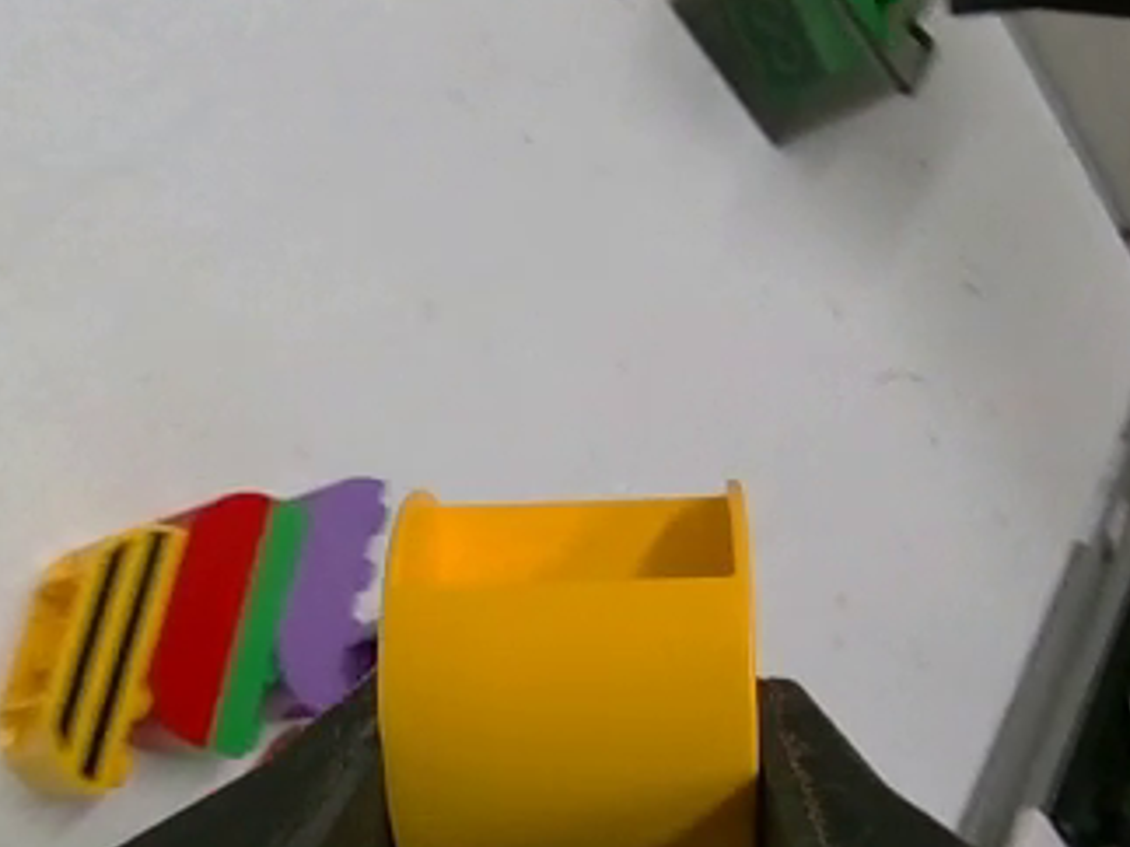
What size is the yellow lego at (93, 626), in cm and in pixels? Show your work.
True size ≈ 5.9 cm
Opposite edges: (50, 793), (117, 536)
Size in the image = √((117 − 50)² + (793 − 536)²) = 266 px
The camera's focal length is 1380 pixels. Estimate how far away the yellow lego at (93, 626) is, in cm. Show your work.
Distance = focal length × true size ÷ size in the image = 1380 × 5.9 ÷ 266 = 30.6 cm
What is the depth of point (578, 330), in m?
0.457
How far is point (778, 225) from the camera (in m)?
0.537
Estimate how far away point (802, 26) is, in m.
0.494
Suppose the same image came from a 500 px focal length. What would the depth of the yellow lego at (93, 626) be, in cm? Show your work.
Distance = focal length × true size ÷ size in the image = 500 × 5.9 ÷ 266 = 11.1 cm
